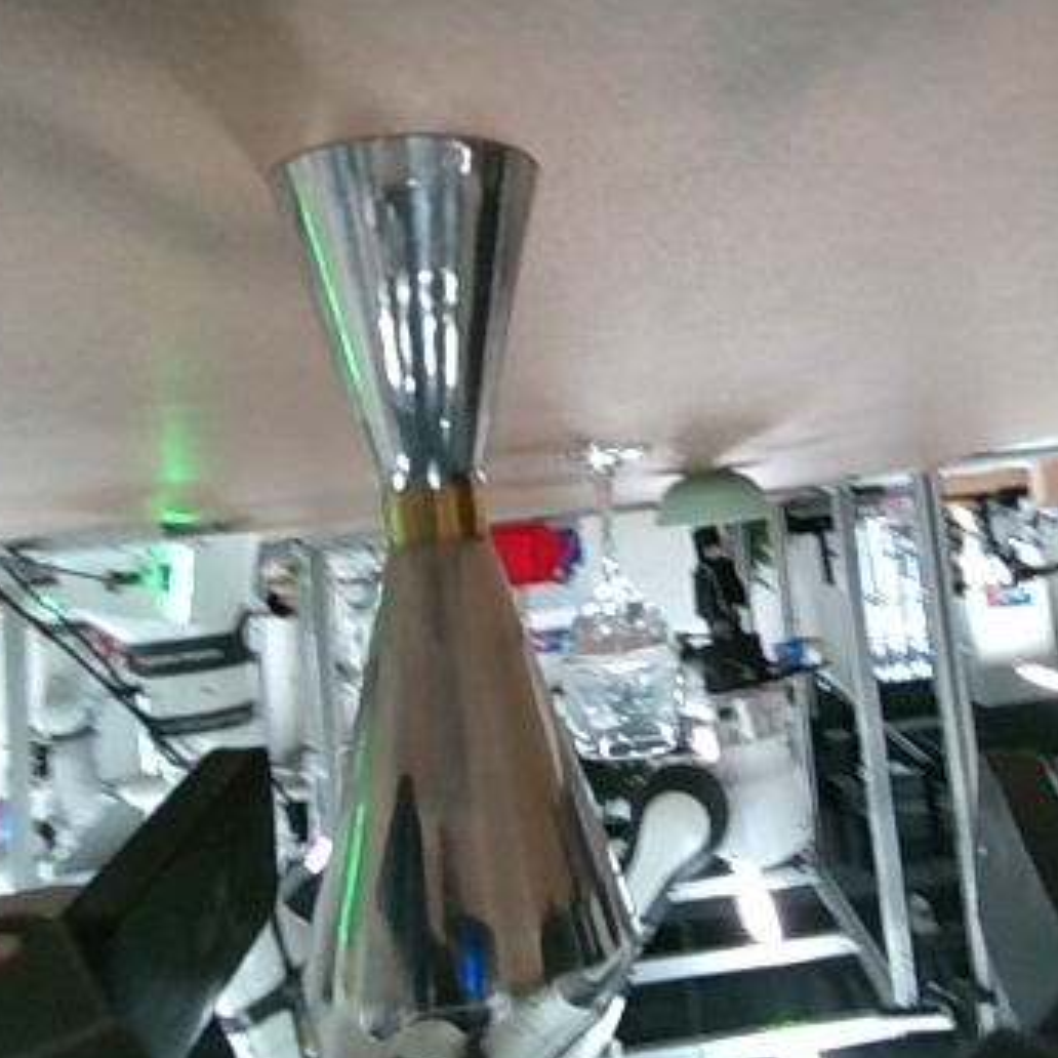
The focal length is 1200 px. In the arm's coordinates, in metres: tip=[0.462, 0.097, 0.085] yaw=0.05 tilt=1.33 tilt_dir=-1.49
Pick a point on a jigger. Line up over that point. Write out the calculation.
Jigger: at (432, 638)
Where the gripper would land: (626, 823)
Offset right in the picture ≈ -0.024 m
Offset up in the picture ≈ 0.004 m
Picture right, in the arm's axes = (cos(yaw), sin(yaw)) = (cos(0.05), sin(0.05)) = (0.999, 0.050)
Picture up, in the arm's axes = (-sin(yaw), cos(yaw)) = (-0.050, 0.999)
Move = offset right · picture right + offset up · picture up = -0.024 · (0.999, 0.050) + 0.004 · (-0.050, 0.999) = (-0.024, 0.003) m
Goal = tip + move = (0.462, 0.097) + (-0.024, 0.003) = (0.438, 0.100) m
Distance to move = √((-0.024)² + 0.003²) = 0.024 m
Lined up already (within 0.02 m)? 0.024 ≥ 0.02, so no
